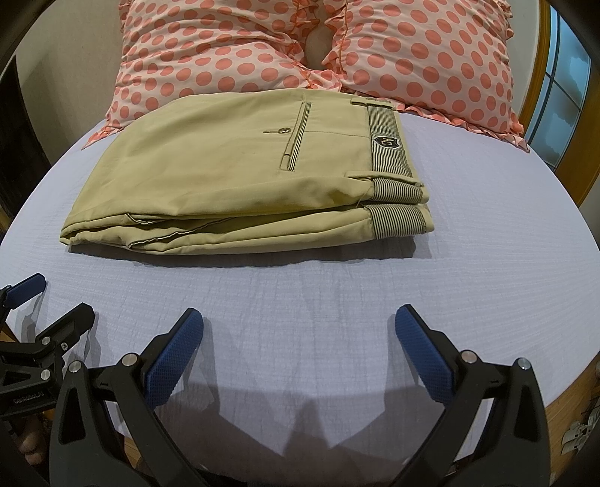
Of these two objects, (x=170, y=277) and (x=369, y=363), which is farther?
(x=170, y=277)

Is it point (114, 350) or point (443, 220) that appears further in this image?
point (443, 220)

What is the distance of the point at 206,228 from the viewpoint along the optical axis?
5.10 inches

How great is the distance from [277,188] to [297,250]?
3.8 cm

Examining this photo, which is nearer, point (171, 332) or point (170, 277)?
point (171, 332)

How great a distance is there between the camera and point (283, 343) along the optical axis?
4.12 inches

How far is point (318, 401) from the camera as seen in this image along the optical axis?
0.286ft

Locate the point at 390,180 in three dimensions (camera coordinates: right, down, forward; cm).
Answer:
(5.6, -3.9, 13.1)

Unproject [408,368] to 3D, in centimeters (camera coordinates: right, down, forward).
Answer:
(5.5, 6.2, 9.3)

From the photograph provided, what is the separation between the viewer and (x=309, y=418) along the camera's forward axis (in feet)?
0.269

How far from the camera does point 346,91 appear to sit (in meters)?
0.305

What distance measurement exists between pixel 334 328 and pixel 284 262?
0.047 metres

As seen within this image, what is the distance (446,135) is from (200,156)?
31.0 cm

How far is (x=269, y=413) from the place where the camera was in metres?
0.083

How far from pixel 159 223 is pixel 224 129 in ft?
0.410

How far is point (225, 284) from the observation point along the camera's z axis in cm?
12.4

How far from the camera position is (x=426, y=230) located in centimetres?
11.5

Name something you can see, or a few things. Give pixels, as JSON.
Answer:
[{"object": "wooden-framed window", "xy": [563, 86]}]
